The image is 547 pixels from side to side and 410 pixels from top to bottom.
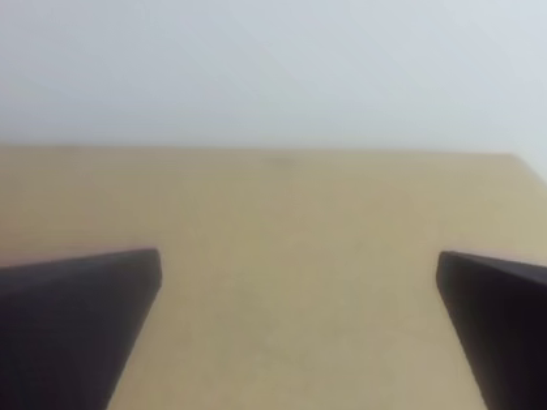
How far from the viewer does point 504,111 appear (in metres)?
0.634

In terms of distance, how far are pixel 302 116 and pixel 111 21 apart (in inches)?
13.26

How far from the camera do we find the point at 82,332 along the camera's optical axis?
7.6 cm

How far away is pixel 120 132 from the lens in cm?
71.0

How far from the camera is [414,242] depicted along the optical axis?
1.209ft

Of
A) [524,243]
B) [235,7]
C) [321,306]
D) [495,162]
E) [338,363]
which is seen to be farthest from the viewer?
[235,7]

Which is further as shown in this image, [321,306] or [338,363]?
[321,306]

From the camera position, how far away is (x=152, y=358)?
10.22 inches

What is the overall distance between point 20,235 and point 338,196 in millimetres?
319

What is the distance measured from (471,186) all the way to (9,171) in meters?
0.571

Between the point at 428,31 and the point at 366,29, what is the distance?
94 mm

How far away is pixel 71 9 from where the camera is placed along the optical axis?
0.621 metres

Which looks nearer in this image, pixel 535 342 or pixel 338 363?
pixel 535 342

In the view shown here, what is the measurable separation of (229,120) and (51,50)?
0.331 m

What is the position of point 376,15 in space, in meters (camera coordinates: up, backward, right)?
(0.270, -0.589, 0.147)

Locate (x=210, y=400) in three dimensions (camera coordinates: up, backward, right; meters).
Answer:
(-0.110, -0.233, -0.036)

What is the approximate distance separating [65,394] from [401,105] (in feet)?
2.130

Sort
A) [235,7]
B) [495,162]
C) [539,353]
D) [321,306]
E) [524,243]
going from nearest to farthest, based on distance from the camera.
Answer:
1. [539,353]
2. [321,306]
3. [524,243]
4. [495,162]
5. [235,7]

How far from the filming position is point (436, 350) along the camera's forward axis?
0.258 meters

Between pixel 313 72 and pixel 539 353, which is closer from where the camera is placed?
pixel 539 353

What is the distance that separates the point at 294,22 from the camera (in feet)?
1.986

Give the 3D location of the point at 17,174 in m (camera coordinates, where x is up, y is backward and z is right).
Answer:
(0.030, -0.511, -0.330)

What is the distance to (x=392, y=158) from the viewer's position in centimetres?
53.6
